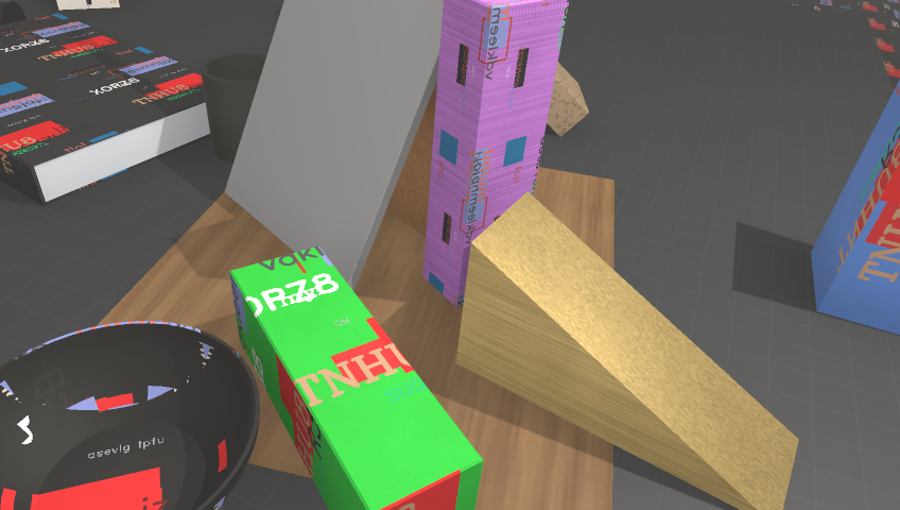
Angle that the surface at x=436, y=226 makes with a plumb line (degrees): 0
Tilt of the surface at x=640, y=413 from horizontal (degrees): 90
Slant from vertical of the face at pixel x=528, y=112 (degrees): 0
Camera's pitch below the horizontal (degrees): 37
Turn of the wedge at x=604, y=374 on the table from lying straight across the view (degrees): 32
